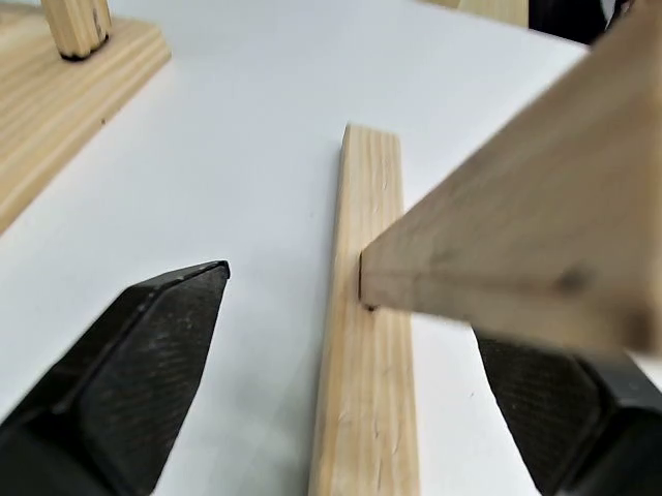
Query: Is the camera closer to point [74, 120] than to point [149, 436]? (yes/no)
Result: no
Query: Of point [357, 189] and point [520, 350], which has the smaller depth?
Result: point [520, 350]
Query: Less than 0.3 m between the lens and point [289, 348]? (yes/no)
Result: yes
Query: Where along the depth axis is point [337, 344], counting from the camera? A rough figure will do.
Result: approximately 0.12 m
